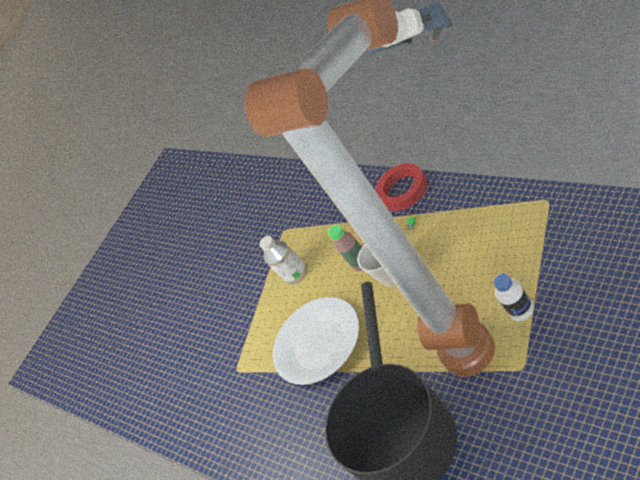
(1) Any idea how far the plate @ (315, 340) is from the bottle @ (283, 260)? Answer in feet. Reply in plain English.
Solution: About 0.6 feet, straight-line.
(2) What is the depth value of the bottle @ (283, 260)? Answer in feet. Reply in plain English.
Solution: I'd estimate 6.1 feet.
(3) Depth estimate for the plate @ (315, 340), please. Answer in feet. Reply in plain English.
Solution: Estimated at 5.9 feet.
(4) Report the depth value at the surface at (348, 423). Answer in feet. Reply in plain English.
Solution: Estimated at 5.1 feet.
